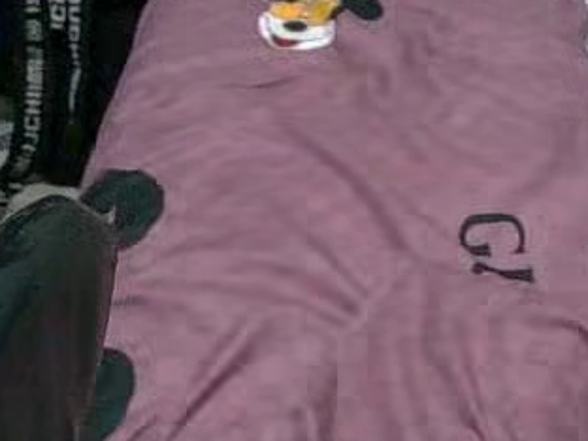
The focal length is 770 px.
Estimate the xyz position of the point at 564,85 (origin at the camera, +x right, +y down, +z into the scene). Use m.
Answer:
(0.219, -0.109, 0.616)

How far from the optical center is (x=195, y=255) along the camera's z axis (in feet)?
1.736

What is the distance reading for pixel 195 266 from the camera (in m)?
0.521

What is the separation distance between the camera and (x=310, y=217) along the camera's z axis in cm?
54.4

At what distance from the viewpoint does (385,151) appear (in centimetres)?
58.7

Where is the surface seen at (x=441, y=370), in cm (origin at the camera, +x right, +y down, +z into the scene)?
(7.7, 7.8, 40.1)

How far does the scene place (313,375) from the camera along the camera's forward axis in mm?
451

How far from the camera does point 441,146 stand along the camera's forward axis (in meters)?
0.582

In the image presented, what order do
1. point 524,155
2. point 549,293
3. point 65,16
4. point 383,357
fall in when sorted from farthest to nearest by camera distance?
1. point 65,16
2. point 524,155
3. point 549,293
4. point 383,357

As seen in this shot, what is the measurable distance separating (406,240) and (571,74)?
0.237m

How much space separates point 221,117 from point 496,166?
0.234 m

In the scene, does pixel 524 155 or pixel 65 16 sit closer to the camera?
pixel 524 155

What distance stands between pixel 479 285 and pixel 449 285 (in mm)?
17

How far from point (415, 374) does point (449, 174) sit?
198mm

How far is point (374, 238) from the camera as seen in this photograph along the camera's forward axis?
20.49 inches

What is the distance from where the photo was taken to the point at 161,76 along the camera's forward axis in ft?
2.332

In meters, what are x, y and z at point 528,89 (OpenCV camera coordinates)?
(0.190, -0.106, 0.617)

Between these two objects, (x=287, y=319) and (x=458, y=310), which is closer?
(x=458, y=310)

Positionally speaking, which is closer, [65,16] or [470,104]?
[470,104]

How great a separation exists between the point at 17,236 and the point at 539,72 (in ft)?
2.011

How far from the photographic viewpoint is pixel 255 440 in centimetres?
38.9

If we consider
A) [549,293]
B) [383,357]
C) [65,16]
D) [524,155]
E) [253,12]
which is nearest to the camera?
[383,357]

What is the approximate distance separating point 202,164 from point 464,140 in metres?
0.204
